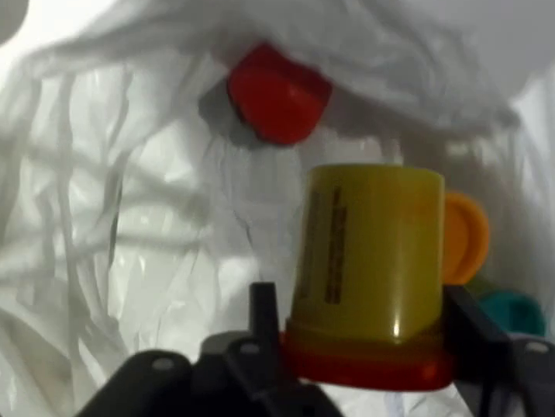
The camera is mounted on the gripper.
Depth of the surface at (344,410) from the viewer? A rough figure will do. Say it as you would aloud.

three hundred fifty-five millimetres

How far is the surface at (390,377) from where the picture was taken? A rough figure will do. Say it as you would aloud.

one hundred forty-two millimetres

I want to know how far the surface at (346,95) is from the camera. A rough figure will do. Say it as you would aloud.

two hundred ninety millimetres

